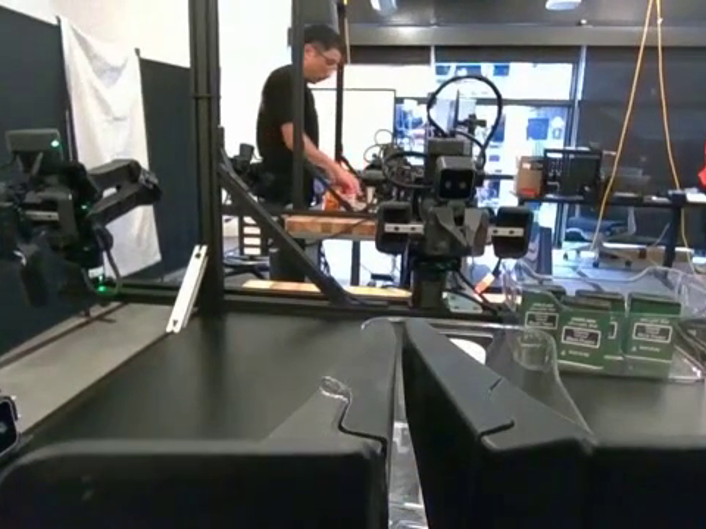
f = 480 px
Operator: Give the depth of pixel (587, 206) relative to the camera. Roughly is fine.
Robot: The z-distance from the camera to pixel (587, 206) is 3.49 meters.
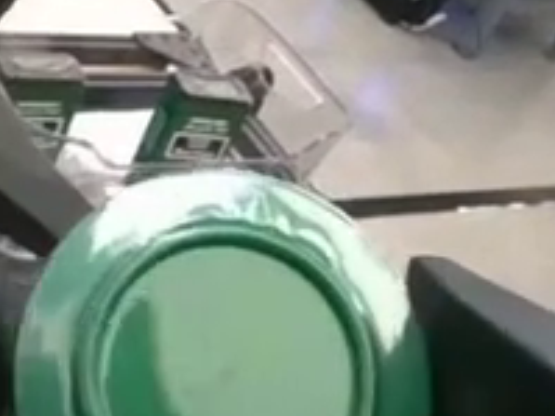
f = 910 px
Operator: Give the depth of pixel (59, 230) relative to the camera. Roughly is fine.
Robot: The z-distance from the camera to pixel (59, 230) is 0.18 meters.
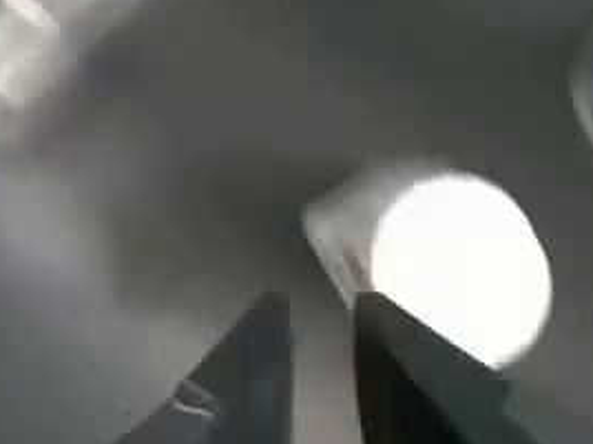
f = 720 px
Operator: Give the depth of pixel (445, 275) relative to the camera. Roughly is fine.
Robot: The z-distance from the camera to pixel (445, 275) is 0.19 meters.
